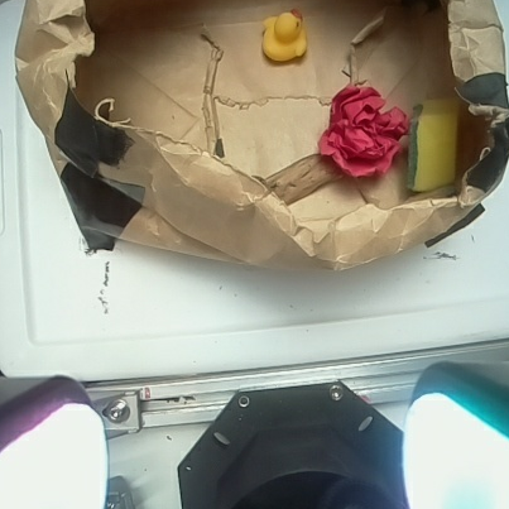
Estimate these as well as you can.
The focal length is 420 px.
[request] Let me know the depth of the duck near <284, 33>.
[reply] Estimated at 28.1 cm.
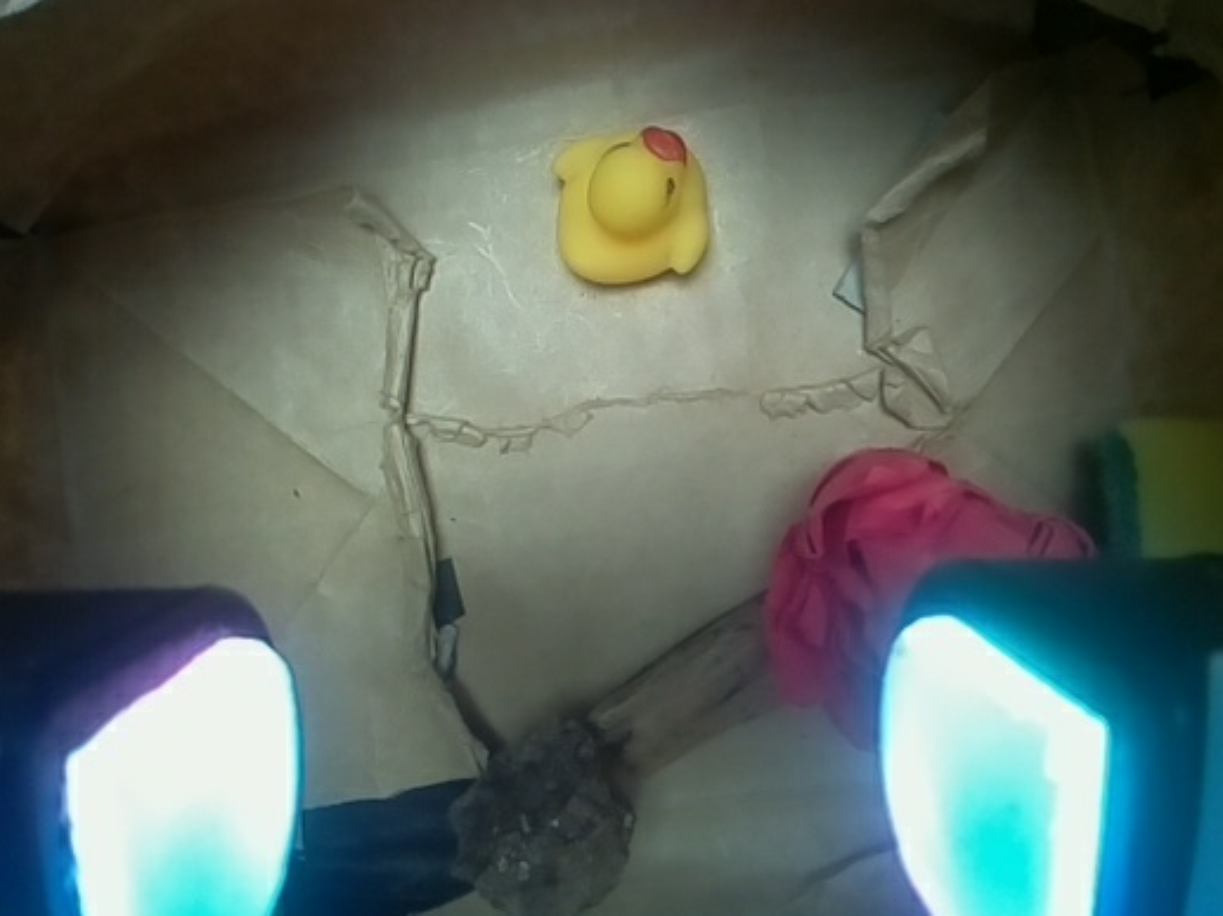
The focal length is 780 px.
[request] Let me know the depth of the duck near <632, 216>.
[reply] Estimated at 15.4 cm.
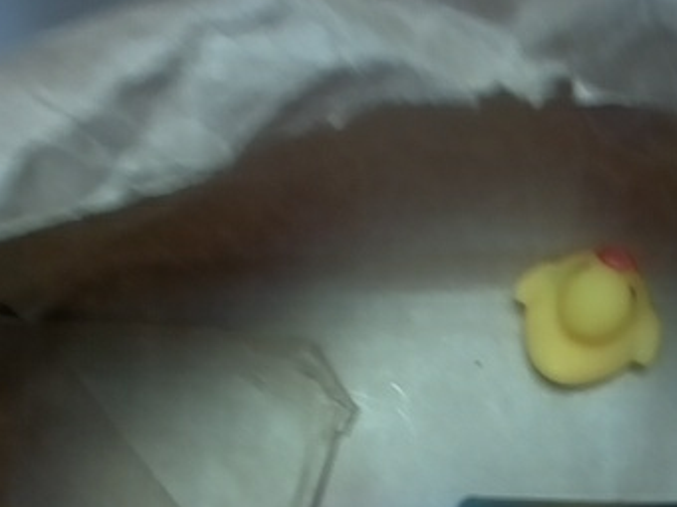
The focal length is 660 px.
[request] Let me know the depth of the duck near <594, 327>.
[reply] Estimated at 16.2 cm.
